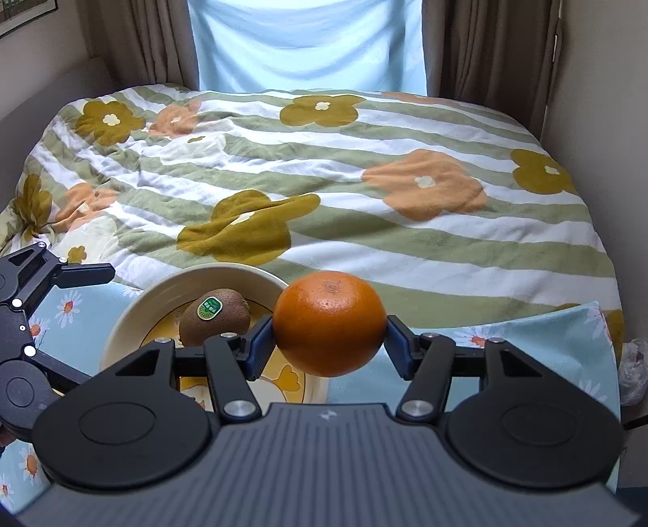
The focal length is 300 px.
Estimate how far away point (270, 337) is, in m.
0.123
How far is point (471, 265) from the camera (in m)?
0.500
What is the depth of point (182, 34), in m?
1.053
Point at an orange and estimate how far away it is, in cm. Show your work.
Position in the image: (329, 319)
Opposite edges: (272, 324), (386, 324)
Size in pixels = 386 - 272 = 114 px
True size ≈ 4.9 cm
Depth = focal length · true size / size in pixels = 300 · 4.9 / 114 = 12.9 cm
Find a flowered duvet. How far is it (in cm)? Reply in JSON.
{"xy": [435, 200], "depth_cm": 60.7}
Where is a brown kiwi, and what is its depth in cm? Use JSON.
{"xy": [233, 317], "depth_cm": 22.3}
